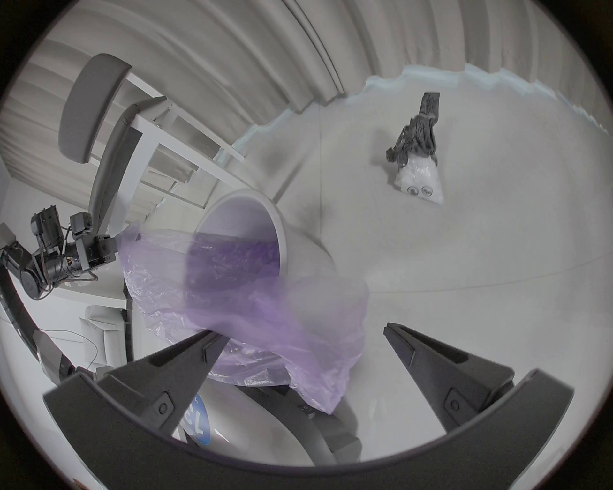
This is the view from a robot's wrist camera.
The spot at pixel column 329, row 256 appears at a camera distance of 373 millimetres.
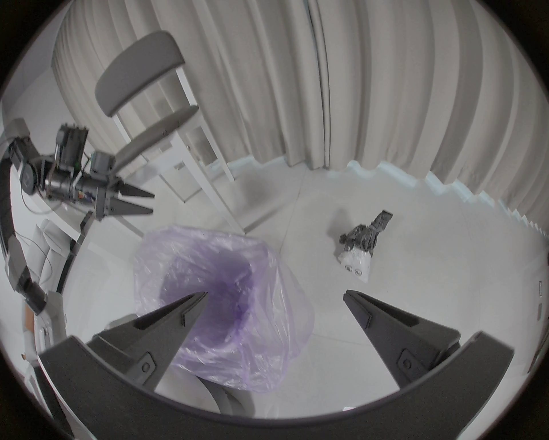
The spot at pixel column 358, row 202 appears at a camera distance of 542 millimetres.
